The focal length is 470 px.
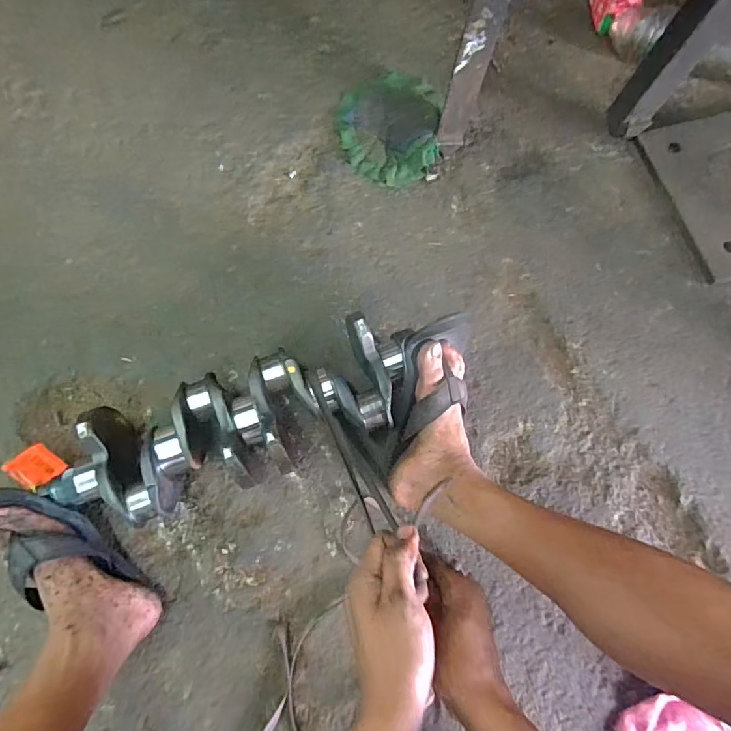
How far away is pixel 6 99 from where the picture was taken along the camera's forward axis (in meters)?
0.83

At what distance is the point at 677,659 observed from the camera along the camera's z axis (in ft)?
1.28

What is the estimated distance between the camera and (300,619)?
622mm

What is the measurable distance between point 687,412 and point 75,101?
1167mm

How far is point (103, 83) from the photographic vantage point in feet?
2.79

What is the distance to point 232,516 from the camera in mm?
651

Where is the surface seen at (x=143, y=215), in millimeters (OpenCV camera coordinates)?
(-366, -247, 771)

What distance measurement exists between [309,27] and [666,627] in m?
1.09

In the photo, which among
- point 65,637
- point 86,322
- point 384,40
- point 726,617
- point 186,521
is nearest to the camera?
point 726,617

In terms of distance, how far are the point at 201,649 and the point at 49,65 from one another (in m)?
1.02

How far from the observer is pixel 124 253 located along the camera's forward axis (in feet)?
2.47

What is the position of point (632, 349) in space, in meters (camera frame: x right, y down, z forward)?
(0.431, -0.026, 0.755)

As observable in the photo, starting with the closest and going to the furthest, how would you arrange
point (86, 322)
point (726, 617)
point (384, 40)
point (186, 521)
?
point (726, 617), point (186, 521), point (86, 322), point (384, 40)

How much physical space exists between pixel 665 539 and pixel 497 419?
301 millimetres

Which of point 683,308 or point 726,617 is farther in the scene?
point 683,308

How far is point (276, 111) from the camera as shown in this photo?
2.804 ft

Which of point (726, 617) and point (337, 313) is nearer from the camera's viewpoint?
point (726, 617)

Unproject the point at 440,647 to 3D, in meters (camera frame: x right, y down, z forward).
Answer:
(0.061, 0.228, 0.376)

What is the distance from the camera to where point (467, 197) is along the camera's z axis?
0.80 m

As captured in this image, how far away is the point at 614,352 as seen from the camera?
0.75 meters

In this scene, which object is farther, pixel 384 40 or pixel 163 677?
pixel 384 40

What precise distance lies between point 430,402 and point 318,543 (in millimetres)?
255

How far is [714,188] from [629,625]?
2.592ft
